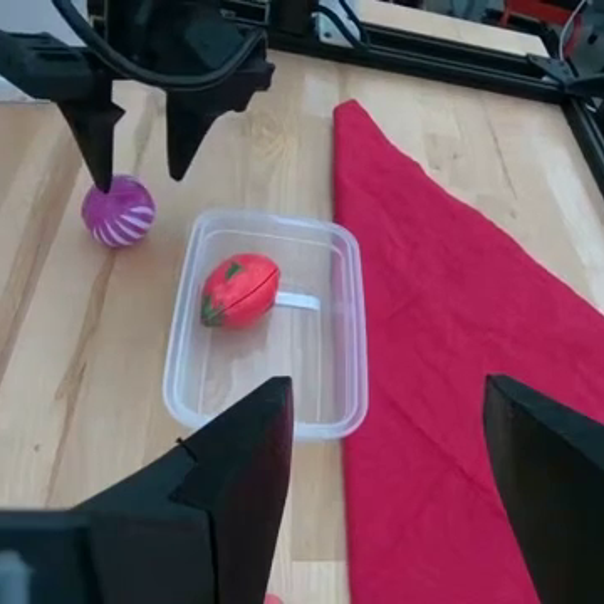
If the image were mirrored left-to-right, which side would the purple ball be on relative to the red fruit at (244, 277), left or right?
Right.

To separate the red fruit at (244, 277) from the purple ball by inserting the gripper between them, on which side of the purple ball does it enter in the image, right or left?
Right.

